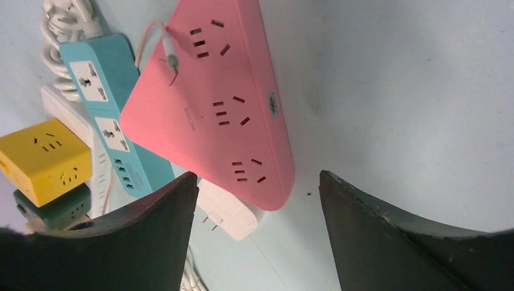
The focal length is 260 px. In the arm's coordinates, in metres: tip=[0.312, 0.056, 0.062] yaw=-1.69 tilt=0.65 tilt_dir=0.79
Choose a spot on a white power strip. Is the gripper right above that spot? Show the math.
White power strip: at (63, 109)
Spot straight below the gripper: (274, 160)
Offset right in the picture: about -0.245 m
Offset up in the picture: about -0.009 m (measured in the arm's xy plane; from this camera angle, the point appears above the landing spot)
Picture right, in the arm's axes = (cos(yaw), sin(yaw)) = (cos(-1.69), sin(-1.69)) = (-0.119, -0.993)
Picture up, in the arm's axes = (-sin(yaw), cos(yaw)) = (0.993, -0.119)
Move = offset right * picture right + offset up * picture up = -0.245 * (-0.119, -0.993) + (-0.009) * (0.993, -0.119) = (0.020, 0.244) m
Goal = tip + move = (0.312, 0.056) + (0.020, 0.244) = (0.332, 0.300) m
Length of the move = sqrt(0.020^2 + 0.244^2) = 0.245 m
Lined up (within 0.02 m)? 0.245 >= 0.02, so no
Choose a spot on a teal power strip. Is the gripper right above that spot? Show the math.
Teal power strip: at (97, 57)
Spot straight below the gripper: (274, 160)
Offset right in the picture: about -0.148 m
Offset up in the picture: about 0.052 m
Picture right, in the arm's axes = (cos(yaw), sin(yaw)) = (cos(-1.69), sin(-1.69)) = (-0.119, -0.993)
Picture up, in the arm's axes = (-sin(yaw), cos(yaw)) = (0.993, -0.119)
Move = offset right * picture right + offset up * picture up = -0.148 * (-0.119, -0.993) + 0.052 * (0.993, -0.119) = (0.069, 0.141) m
Goal = tip + move = (0.312, 0.056) + (0.069, 0.141) = (0.381, 0.197) m
Length of the move = sqrt(0.069^2 + 0.141^2) = 0.157 m
Lined up (within 0.02 m)? 0.157 >= 0.02, so no
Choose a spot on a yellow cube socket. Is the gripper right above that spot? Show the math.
Yellow cube socket: at (45, 156)
Spot straight below the gripper: (274, 160)
Offset right in the picture: about -0.230 m
Offset up in the picture: about -0.044 m
Picture right, in the arm's axes = (cos(yaw), sin(yaw)) = (cos(-1.69), sin(-1.69)) = (-0.119, -0.993)
Picture up, in the arm's axes = (-sin(yaw), cos(yaw)) = (0.993, -0.119)
Move = offset right * picture right + offset up * picture up = -0.230 * (-0.119, -0.993) + (-0.044) * (0.993, -0.119) = (-0.016, 0.234) m
Goal = tip + move = (0.312, 0.056) + (-0.016, 0.234) = (0.296, 0.290) m
Length of the move = sqrt((-0.016)^2 + 0.234^2) = 0.235 m
Lined up (within 0.02 m)? 0.235 >= 0.02, so no
